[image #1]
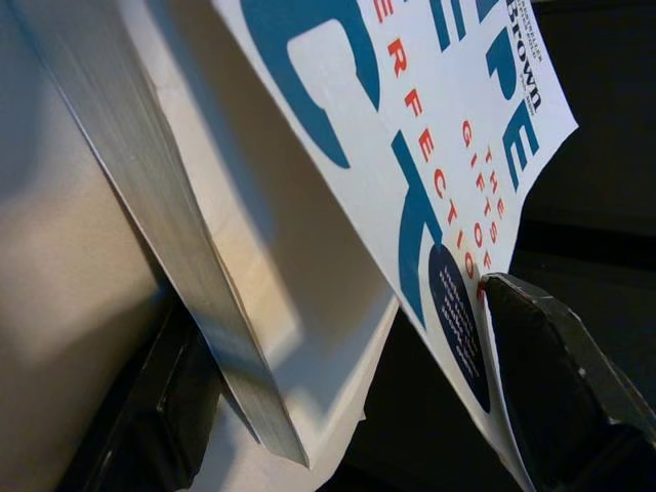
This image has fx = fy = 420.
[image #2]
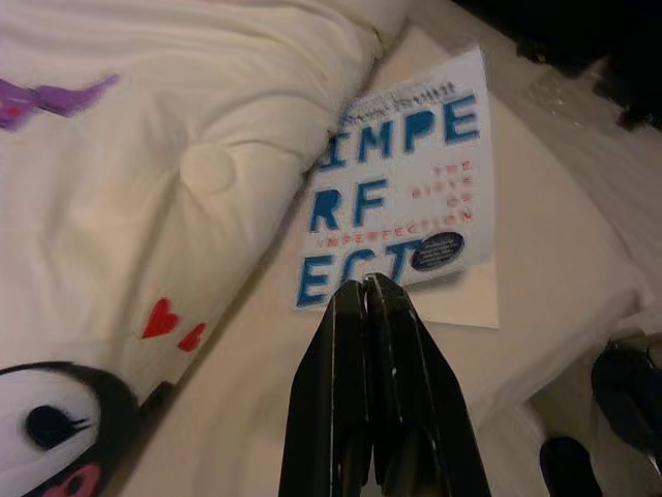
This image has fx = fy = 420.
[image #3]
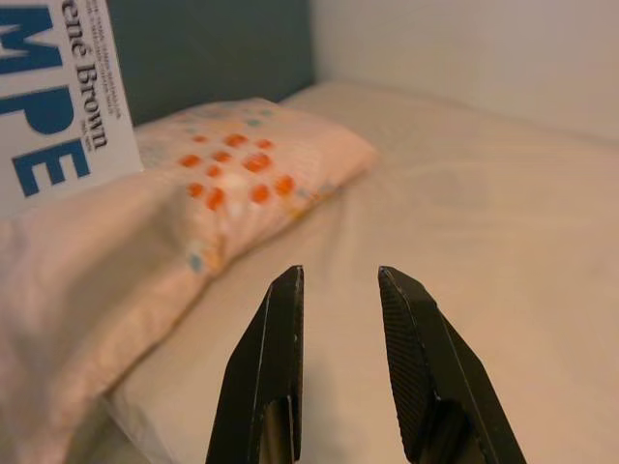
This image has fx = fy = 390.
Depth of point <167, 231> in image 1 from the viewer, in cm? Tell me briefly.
6.8 cm from the camera.

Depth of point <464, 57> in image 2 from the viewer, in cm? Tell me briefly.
Point <464, 57> in image 2 sits about 32.2 cm away.

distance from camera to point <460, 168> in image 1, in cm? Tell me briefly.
Looks like 11.3 cm.

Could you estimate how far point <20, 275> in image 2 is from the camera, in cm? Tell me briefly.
Somewhere near 19.9 cm.

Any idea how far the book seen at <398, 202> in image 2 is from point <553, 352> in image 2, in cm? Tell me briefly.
My estimate is 15.3 cm.

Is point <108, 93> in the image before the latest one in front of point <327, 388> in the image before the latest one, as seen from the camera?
No

